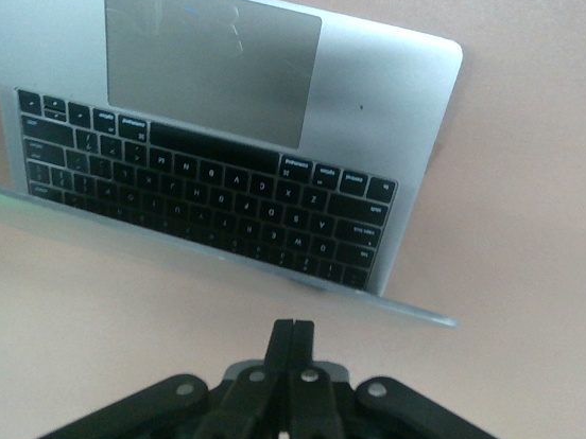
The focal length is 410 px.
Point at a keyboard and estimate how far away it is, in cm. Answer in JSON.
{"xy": [303, 215], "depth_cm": 29.3}
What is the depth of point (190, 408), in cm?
10.4
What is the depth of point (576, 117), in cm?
24.8
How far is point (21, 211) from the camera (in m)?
0.34
